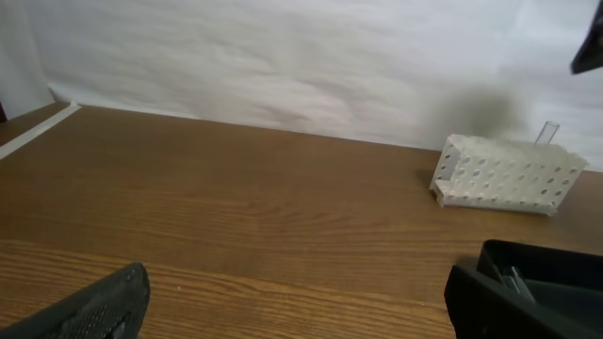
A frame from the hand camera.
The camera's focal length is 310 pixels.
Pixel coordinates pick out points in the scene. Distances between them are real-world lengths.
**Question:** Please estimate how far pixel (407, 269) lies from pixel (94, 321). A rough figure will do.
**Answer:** roughly 32 cm

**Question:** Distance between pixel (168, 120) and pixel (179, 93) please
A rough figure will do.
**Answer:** About 6 cm, straight-line.

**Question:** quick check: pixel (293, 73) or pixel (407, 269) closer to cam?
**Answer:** Pixel (407, 269) is in front.

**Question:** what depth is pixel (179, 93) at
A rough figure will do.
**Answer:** The depth is 63 cm.

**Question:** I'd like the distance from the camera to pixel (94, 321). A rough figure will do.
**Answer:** Estimated at 7 cm.

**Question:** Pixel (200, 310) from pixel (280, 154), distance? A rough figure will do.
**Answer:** My estimate is 32 cm.

